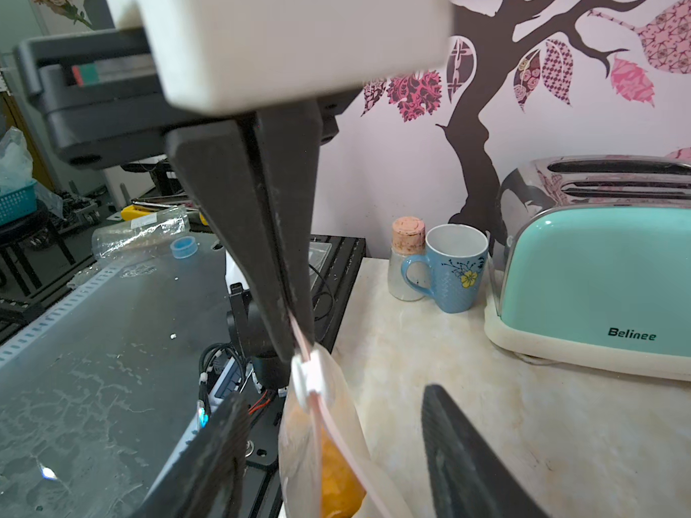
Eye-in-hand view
Q: From the viewpoint of someone facing the lens, which side is the toaster on when compared to the blue ceramic mug, right or left?
A: left
Q: Nudging the toaster sideways with fingers on its right side in the camera's view: toward the gripper or away from the gripper?
A: toward the gripper
